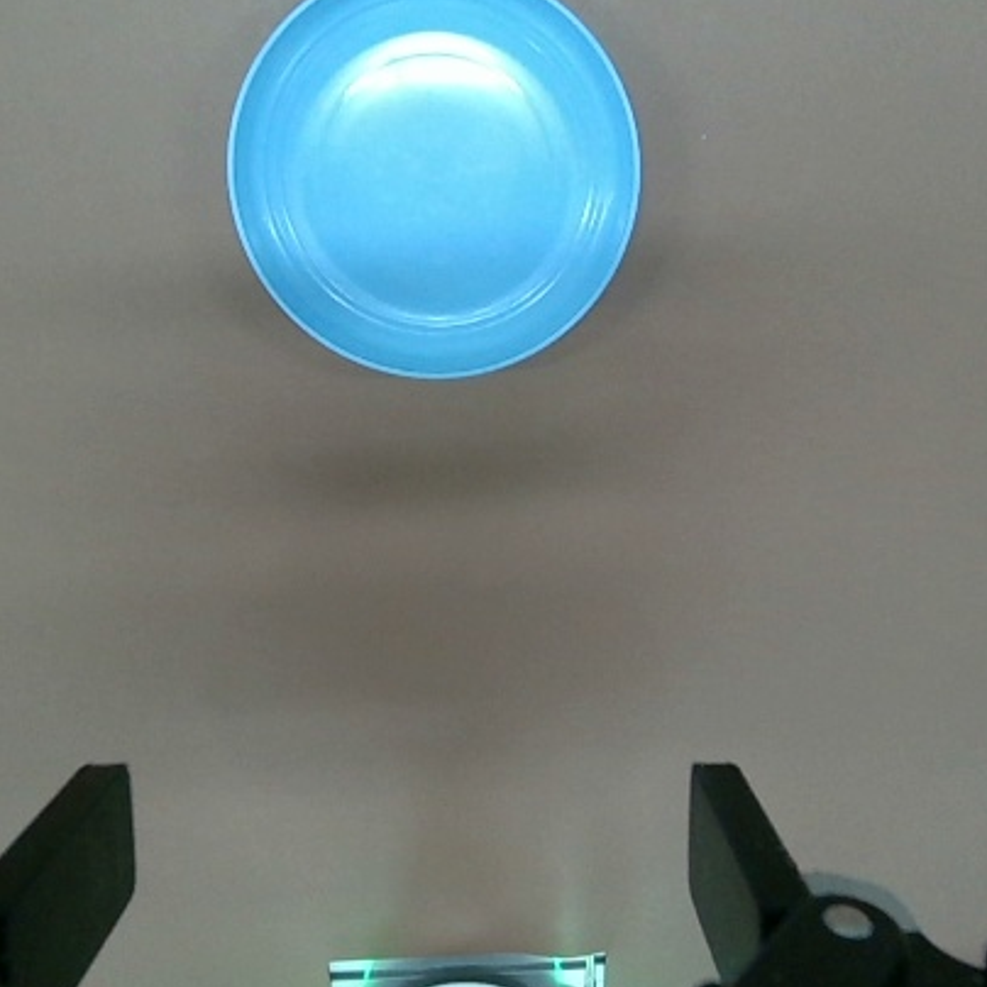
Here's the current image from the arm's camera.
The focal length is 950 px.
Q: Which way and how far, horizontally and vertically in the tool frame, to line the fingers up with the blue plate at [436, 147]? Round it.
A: Move 1 cm left and 17 cm up.
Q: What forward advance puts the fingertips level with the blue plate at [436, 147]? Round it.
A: 32 cm from the fingertips.
